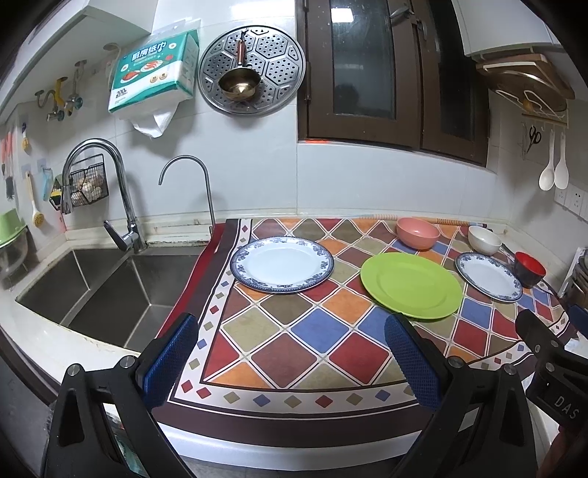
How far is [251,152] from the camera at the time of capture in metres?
0.537

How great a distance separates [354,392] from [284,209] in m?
0.492

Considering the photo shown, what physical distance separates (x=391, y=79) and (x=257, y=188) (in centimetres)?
50.8

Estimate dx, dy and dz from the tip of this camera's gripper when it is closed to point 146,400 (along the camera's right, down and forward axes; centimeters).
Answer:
(-5.0, 1.7, -7.8)

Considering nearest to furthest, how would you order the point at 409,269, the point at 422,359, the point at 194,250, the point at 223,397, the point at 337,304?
the point at 422,359, the point at 223,397, the point at 337,304, the point at 409,269, the point at 194,250

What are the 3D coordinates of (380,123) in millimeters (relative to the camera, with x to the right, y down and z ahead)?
(248, -352, 523)

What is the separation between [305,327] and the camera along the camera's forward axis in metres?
0.315

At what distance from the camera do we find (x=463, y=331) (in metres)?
0.272

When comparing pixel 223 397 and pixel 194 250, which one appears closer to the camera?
pixel 223 397

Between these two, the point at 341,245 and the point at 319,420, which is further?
the point at 341,245

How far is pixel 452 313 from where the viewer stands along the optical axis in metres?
0.314

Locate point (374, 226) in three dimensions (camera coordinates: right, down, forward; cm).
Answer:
(22.8, -6.4, 58.9)

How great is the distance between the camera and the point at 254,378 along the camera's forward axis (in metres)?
0.239

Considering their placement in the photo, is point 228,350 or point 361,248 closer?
point 228,350

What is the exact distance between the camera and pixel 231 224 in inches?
22.88

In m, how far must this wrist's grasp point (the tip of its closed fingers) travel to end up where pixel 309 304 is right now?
0.238

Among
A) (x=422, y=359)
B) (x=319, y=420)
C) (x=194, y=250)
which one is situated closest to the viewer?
(x=422, y=359)

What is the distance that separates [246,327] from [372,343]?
0.602 ft

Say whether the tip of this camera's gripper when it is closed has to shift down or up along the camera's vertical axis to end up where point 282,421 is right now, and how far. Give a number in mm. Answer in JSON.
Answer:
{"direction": "down", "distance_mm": 147}

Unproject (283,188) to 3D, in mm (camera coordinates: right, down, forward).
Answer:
(-22, -164, 586)

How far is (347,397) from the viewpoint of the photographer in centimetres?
21.3

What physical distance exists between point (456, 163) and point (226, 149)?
2.262 feet

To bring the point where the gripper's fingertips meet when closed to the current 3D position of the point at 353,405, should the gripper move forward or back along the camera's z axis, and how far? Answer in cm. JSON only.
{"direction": "forward", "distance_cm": 7.2}

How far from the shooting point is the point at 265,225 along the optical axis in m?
0.581

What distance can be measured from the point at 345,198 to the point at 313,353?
44.6cm

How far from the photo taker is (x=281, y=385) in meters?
0.232

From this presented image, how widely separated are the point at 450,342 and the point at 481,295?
0.598 ft
